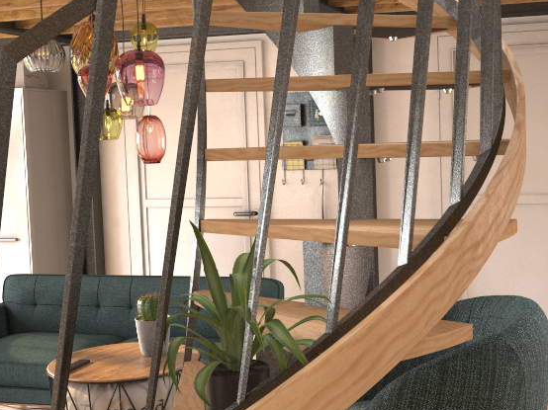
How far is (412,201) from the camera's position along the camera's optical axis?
6.84 ft

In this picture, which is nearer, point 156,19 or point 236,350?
point 236,350

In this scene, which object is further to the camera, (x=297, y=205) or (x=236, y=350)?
(x=297, y=205)

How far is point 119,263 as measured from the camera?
7.03 m

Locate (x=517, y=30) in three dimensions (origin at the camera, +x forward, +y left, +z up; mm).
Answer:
(5818, -1653, 1188)

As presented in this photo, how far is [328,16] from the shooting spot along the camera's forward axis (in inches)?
120

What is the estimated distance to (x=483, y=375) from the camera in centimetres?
283

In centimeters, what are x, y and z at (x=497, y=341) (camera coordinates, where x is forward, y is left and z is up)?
(288, -74, -45)

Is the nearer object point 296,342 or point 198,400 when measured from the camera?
point 296,342

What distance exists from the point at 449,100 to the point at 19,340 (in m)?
3.19

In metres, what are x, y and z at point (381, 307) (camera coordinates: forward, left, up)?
(1.98, -0.24, -0.23)

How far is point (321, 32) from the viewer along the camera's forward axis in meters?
3.13

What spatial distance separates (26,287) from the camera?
18.4 ft

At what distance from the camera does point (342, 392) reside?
1931mm

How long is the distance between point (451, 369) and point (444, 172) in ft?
11.1

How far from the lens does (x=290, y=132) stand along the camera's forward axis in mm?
6450

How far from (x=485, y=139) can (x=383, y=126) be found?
3.85 meters

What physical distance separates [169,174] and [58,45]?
9.09 ft

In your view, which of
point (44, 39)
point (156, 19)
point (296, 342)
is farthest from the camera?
point (156, 19)

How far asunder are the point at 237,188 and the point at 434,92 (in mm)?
1647

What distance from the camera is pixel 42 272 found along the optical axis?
6.74 meters

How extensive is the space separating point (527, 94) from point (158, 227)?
296cm

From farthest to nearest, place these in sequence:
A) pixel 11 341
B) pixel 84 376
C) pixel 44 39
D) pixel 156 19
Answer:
pixel 156 19 > pixel 11 341 > pixel 84 376 > pixel 44 39
